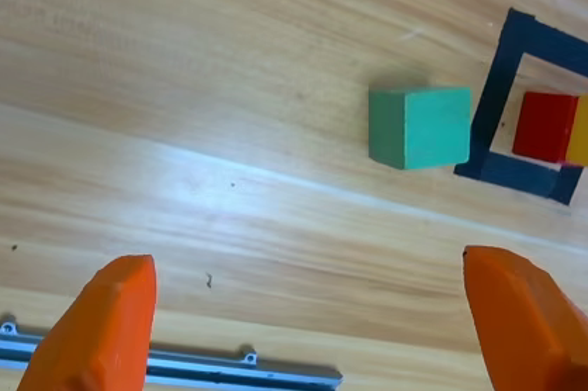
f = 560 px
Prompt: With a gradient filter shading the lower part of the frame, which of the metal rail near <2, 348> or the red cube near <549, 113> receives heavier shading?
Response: the metal rail

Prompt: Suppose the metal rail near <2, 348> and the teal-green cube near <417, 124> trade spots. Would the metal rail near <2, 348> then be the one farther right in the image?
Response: yes

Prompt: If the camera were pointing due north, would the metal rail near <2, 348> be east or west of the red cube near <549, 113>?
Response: west

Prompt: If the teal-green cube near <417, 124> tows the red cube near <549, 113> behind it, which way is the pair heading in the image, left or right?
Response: left

